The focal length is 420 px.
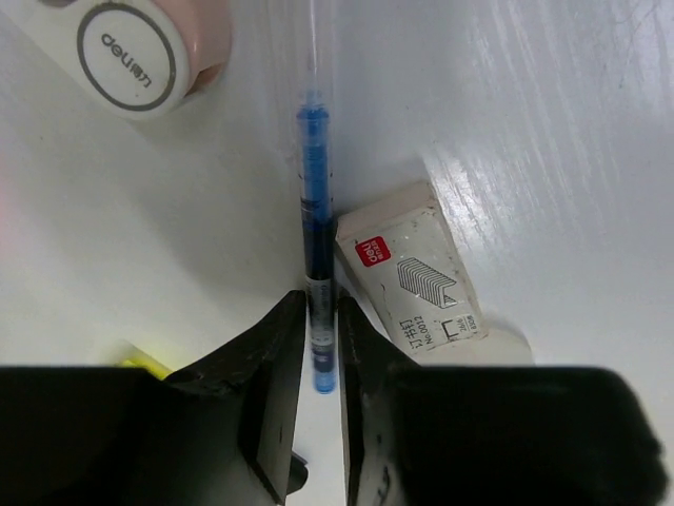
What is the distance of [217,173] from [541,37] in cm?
9.4

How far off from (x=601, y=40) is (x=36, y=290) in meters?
0.20

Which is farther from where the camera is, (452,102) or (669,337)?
(669,337)

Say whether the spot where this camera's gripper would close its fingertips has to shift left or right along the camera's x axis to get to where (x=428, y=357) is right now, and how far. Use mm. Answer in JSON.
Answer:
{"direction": "right", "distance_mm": 37}

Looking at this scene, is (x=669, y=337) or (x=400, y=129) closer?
(x=400, y=129)

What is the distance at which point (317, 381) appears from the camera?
166mm

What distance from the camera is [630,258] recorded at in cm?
13.1

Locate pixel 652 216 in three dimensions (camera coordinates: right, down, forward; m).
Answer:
(0.095, -0.012, 0.123)

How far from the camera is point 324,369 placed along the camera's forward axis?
16.0 centimetres

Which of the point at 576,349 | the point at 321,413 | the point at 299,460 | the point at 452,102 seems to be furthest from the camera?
the point at 299,460

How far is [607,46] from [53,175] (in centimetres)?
16.0

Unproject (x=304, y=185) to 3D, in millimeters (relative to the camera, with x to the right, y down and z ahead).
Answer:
(-9, -20, 118)

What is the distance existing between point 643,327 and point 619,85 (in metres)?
0.09

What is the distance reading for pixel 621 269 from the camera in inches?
5.24

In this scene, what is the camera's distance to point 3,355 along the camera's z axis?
179 mm

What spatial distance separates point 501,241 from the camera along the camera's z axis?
0.13 m

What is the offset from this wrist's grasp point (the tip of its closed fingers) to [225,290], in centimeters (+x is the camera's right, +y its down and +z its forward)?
(-3.4, -0.5, 0.0)

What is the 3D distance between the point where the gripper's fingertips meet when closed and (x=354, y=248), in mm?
38

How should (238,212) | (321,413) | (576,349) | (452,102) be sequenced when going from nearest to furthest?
(452,102), (238,212), (576,349), (321,413)

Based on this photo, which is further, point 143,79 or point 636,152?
point 636,152

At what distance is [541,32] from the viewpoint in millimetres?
99

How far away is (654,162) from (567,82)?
3.6 centimetres

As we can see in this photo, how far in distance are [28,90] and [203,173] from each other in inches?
2.04

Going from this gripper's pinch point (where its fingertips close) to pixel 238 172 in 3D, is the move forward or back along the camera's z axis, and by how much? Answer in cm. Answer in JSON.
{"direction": "back", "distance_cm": 2.5}

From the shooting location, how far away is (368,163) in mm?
120

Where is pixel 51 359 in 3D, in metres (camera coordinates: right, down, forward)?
(-0.125, 0.045, 0.178)

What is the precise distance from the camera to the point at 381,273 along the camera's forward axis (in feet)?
0.40
